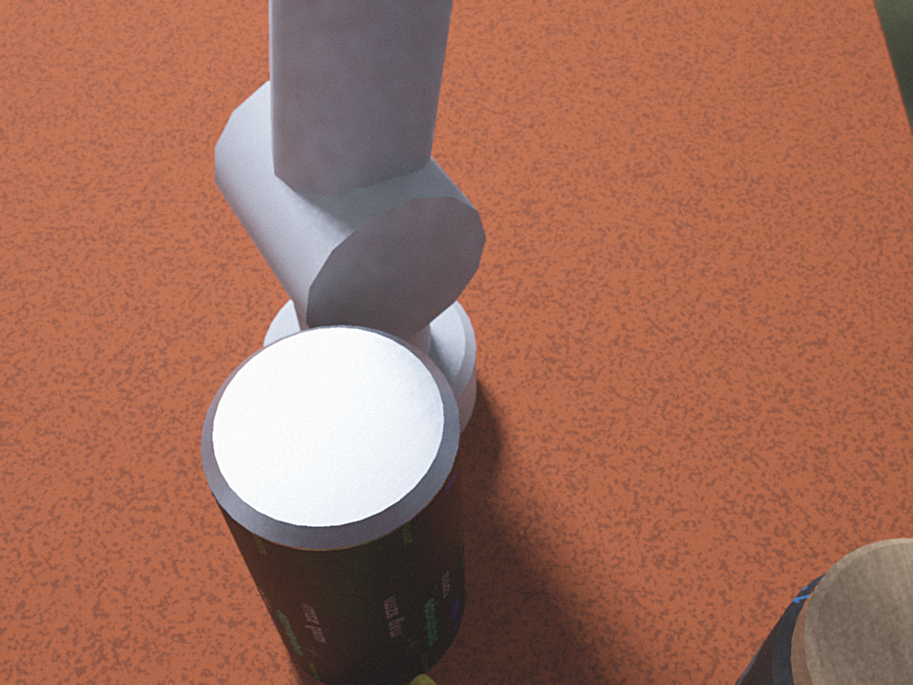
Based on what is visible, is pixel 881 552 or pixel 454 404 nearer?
pixel 881 552

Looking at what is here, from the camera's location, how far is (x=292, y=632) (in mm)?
294

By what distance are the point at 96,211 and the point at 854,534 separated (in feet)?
1.161

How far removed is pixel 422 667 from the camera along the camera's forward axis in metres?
0.323

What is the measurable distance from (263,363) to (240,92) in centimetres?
28.9

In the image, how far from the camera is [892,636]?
20.6 centimetres

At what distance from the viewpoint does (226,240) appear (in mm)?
449

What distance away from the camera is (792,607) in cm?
23.0

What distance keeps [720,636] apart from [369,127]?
20.9 cm

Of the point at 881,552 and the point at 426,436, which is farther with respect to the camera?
the point at 426,436

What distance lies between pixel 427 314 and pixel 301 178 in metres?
0.064

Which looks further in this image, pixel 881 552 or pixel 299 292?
pixel 299 292

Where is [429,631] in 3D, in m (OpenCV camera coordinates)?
(-0.008, 0.088, 0.303)

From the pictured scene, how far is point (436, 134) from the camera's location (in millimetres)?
488

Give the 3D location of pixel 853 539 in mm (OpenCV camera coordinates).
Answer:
(144, 72, 358)

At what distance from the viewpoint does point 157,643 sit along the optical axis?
1.118ft

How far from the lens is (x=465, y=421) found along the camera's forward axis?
382 millimetres

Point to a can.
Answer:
(345,499)
